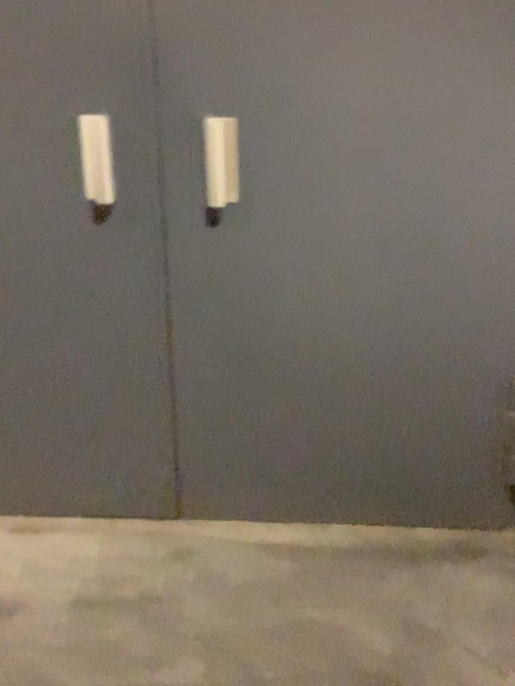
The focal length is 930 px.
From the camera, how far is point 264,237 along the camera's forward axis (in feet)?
7.40

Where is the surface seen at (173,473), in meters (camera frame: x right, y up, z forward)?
(-0.23, -0.35, 2.56)

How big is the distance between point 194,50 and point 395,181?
1.81ft

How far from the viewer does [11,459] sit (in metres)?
2.58

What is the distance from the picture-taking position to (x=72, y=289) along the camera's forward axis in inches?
92.7

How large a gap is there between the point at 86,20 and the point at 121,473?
1.19m

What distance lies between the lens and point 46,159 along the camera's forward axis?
2.21 metres

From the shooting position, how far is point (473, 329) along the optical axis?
2315 millimetres

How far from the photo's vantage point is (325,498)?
8.38 ft

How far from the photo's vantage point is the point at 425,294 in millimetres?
2284

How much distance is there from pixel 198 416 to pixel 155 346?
0.74 ft

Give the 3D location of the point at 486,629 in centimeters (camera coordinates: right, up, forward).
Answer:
(52, -65, 217)

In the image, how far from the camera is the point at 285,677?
2055 mm

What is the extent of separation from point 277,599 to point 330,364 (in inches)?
22.8

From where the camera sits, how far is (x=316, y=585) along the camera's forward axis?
7.62ft

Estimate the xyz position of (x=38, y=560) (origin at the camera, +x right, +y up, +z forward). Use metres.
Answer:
(-0.55, -0.55, 2.44)

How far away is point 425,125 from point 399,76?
13 centimetres

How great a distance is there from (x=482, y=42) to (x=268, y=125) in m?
0.51
